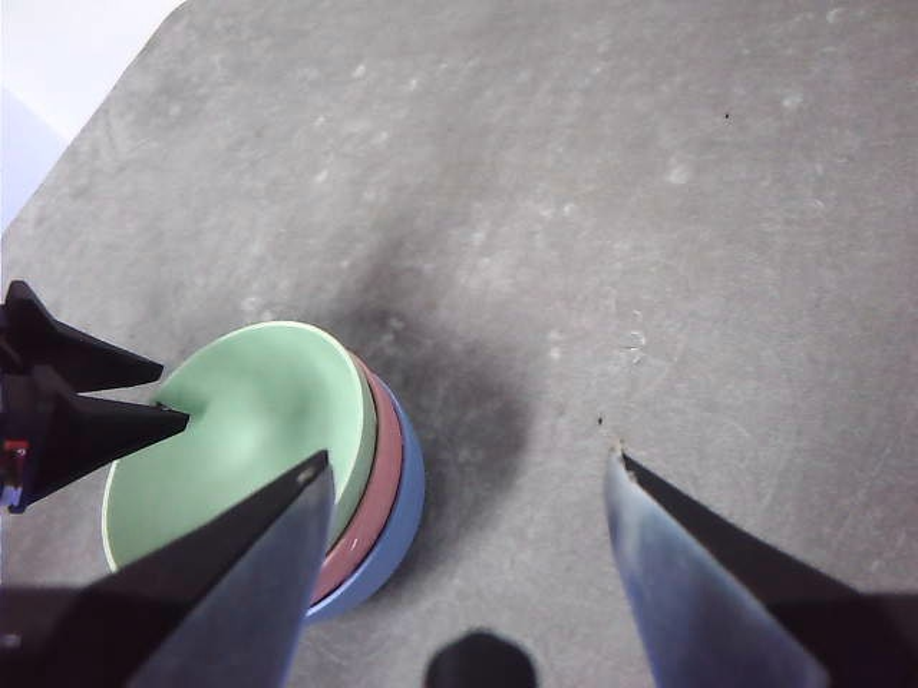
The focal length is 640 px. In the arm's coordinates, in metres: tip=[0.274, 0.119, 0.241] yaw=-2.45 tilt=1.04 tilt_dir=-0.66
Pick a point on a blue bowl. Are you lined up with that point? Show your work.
Blue bowl: at (393, 543)
Where the gripper would land if lowered vertically: (629, 666)
Error right in the image ≈ -0.102 m
Error up in the image ≈ 0.051 m
Image right, in the arm's axes = (cos(yaw), sin(yaw)) = (cos(-2.45), sin(-2.45)) = (-0.770, -0.638)
Image up, in the arm's axes = (-sin(yaw), cos(yaw)) = (0.638, -0.770)
Move = error right × image right + error up × image up = -0.102 × (-0.770, -0.638) + 0.051 × (0.638, -0.770) = (0.111, 0.026) m
Goal = tip + move = (0.274, 0.119) + (0.111, 0.026) = (0.385, 0.145) m
Length of the move = √(0.111² + 0.026²) = 0.114 m
Lined up (within 0.02 m)? 0.114 ≥ 0.02, so no
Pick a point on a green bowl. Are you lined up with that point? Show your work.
Green bowl: at (276, 393)
Where the gripper would land if lowered vertically: (629, 666)
Error right in the image ≈ -0.172 m
Error up in the image ≈ 0.137 m
Image right, in the arm's axes = (cos(yaw), sin(yaw)) = (cos(-2.45), sin(-2.45)) = (-0.770, -0.638)
Image up, in the arm's axes = (-sin(yaw), cos(yaw)) = (0.638, -0.770)
Move = error right × image right + error up × image up = -0.172 × (-0.770, -0.638) + 0.137 × (0.638, -0.770) = (0.220, 0.004) m
Goal = tip + move = (0.274, 0.119) + (0.220, 0.004) = (0.494, 0.123) m
Length of the move = √(0.220² + 0.004²) = 0.220 m
Lined up (within 0.02 m)? 0.220 ≥ 0.02, so no
